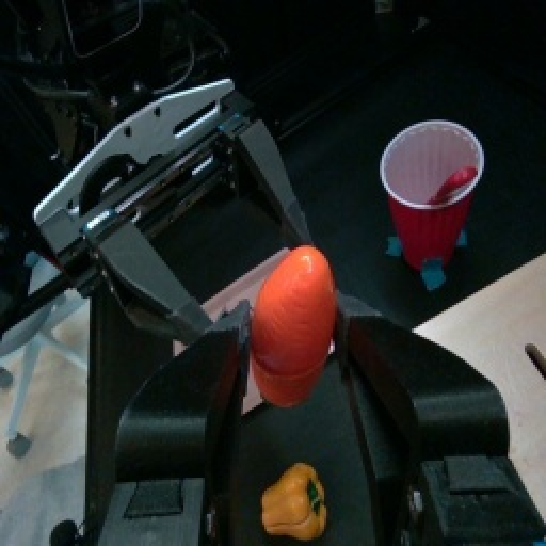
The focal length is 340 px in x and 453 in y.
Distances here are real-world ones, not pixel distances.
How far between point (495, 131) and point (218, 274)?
45.0cm

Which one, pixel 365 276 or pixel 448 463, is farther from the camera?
pixel 365 276

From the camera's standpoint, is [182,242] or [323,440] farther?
[182,242]

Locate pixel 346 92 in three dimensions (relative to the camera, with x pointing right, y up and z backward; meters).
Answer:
(0.151, 0.277, -0.677)

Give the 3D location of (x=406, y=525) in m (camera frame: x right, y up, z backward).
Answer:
(0.033, -0.046, -0.081)

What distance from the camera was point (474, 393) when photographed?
73mm

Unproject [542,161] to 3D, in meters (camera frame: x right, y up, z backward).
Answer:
(0.361, 0.114, -0.443)

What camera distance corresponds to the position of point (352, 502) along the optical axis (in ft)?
1.07

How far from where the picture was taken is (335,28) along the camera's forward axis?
83.1 centimetres

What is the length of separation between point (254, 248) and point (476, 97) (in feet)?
1.35

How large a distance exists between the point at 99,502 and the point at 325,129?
58.2 centimetres

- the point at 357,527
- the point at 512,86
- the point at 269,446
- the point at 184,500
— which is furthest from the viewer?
the point at 512,86

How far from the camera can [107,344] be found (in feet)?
1.79

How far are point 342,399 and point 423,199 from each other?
0.20 m

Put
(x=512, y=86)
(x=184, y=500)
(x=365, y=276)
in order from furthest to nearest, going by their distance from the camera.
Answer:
(x=512, y=86)
(x=365, y=276)
(x=184, y=500)

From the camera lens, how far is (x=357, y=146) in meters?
0.59

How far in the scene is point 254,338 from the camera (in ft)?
0.43

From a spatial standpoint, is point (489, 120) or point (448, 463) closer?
point (448, 463)

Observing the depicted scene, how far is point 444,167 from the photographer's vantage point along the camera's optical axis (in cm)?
37.9

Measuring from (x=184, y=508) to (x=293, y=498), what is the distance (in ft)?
0.87

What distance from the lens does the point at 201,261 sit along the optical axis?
553 millimetres

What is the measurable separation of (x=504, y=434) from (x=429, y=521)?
21mm

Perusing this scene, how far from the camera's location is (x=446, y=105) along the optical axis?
1.839ft
